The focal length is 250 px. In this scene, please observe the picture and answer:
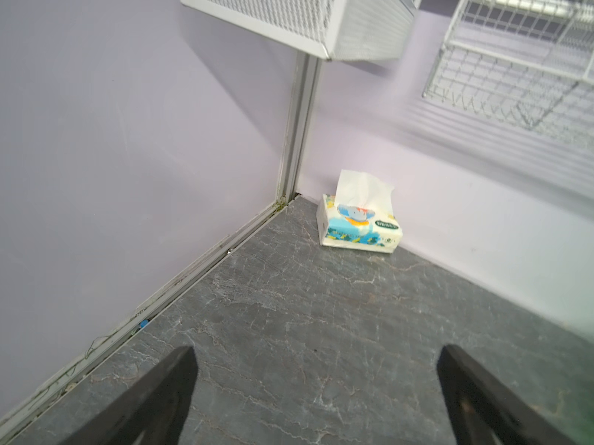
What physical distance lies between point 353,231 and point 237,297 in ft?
0.69

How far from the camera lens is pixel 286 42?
0.596ft

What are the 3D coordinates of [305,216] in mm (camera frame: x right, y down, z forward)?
(19, -13, 517)

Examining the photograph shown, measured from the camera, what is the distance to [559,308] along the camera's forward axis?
1.387 ft

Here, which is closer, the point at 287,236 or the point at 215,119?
the point at 215,119

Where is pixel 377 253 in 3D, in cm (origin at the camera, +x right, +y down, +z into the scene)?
(15.4, 5.4, 46.9)

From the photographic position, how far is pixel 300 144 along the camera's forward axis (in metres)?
0.53

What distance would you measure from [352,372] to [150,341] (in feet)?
0.76

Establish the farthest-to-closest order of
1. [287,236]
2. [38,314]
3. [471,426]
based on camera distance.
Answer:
[287,236] > [38,314] > [471,426]

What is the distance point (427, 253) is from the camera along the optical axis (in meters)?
0.50

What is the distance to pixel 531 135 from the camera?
0.36m

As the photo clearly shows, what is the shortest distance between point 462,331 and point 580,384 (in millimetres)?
166

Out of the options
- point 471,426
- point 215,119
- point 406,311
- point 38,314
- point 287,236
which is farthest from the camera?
point 287,236

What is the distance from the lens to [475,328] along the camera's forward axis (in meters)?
0.38

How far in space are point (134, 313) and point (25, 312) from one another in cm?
12.3

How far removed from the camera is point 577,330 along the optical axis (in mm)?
411

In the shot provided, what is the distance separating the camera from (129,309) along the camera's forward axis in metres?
0.35

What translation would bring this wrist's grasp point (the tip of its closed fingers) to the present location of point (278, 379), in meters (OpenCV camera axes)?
(-0.025, 0.113, 0.186)

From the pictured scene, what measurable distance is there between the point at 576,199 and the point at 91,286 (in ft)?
2.19

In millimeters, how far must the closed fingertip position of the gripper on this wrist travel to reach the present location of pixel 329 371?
234

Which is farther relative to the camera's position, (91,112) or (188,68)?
(188,68)

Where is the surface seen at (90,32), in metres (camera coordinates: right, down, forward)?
(-0.160, -0.139, 0.203)

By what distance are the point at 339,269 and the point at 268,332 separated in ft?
0.52

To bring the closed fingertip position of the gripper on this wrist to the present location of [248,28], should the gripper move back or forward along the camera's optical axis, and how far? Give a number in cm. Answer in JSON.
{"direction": "forward", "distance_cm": 10.2}

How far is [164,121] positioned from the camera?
283 millimetres

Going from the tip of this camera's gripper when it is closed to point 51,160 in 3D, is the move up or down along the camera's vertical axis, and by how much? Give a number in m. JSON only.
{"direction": "up", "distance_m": 0.096}

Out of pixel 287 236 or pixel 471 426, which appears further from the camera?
pixel 287 236
